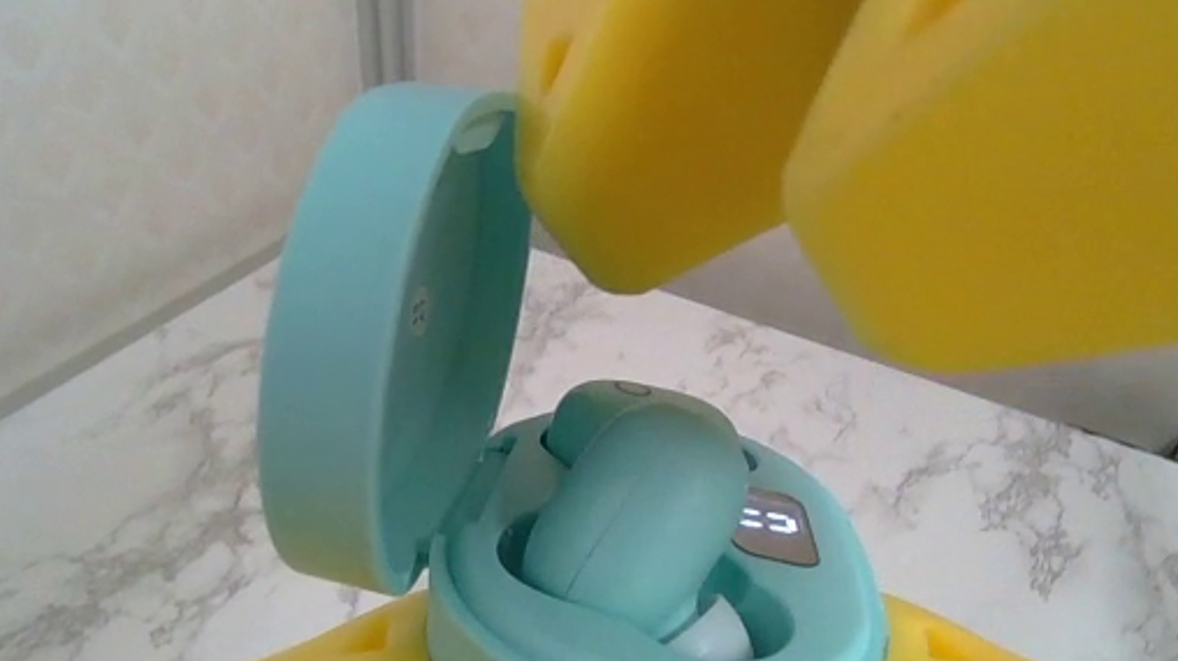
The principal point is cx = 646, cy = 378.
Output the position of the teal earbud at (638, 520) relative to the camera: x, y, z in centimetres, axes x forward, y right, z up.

(7.5, -0.1, -1.2)

